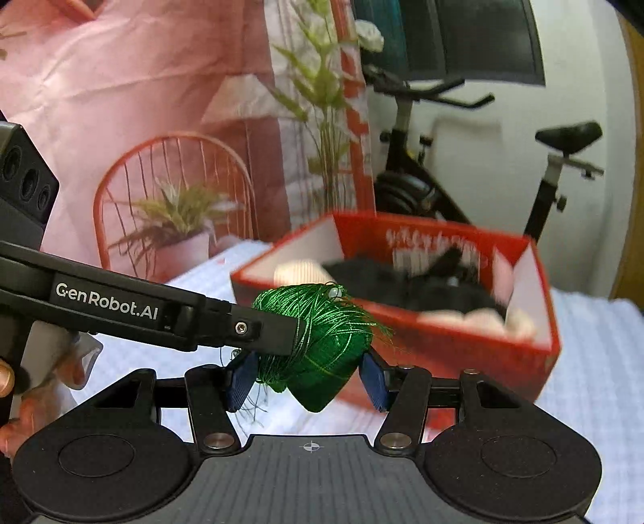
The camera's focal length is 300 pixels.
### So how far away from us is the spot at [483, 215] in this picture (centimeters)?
around 110.3cm

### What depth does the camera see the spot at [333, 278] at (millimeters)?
around 355mm

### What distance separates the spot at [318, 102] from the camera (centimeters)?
around 78.2cm

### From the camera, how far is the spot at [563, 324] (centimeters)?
around 32.8cm

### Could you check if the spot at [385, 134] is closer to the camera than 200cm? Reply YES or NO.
YES

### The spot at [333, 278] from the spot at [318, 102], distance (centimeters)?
around 67.8cm

